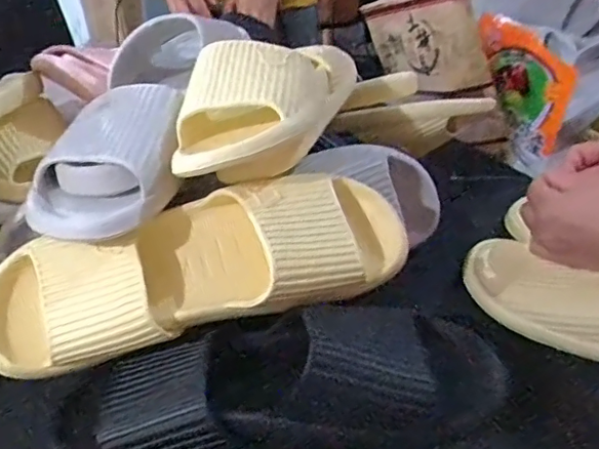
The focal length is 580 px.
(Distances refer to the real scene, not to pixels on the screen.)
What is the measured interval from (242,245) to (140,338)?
0.104 metres

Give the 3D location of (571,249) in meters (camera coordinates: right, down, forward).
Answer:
(0.215, 0.020, 0.467)

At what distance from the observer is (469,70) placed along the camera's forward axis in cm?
72.5

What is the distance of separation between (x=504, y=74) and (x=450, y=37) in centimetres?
9.3

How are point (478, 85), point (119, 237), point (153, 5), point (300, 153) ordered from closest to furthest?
point (119, 237), point (300, 153), point (478, 85), point (153, 5)

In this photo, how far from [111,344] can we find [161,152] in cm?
14.5

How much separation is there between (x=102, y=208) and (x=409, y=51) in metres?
0.524

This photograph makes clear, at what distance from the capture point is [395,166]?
53.4cm

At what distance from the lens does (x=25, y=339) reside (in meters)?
0.405

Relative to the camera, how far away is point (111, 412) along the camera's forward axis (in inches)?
16.05

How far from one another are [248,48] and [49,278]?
0.231 m

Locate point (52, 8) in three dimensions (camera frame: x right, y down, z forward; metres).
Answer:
(-0.550, -0.482, 1.278)

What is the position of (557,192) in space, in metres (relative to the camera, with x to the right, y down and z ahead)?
(0.219, -0.028, 0.503)

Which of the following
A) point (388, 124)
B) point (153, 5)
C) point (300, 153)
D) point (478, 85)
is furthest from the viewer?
point (153, 5)

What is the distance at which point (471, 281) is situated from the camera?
532 mm

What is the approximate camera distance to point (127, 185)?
0.418 metres

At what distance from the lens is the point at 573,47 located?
3.421ft

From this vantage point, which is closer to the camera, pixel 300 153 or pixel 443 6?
pixel 300 153

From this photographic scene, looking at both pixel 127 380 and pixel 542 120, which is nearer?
pixel 127 380

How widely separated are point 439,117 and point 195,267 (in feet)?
1.064

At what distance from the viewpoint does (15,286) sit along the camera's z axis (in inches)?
16.25

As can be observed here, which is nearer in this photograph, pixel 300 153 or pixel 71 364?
pixel 71 364

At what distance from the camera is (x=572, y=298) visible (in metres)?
0.452
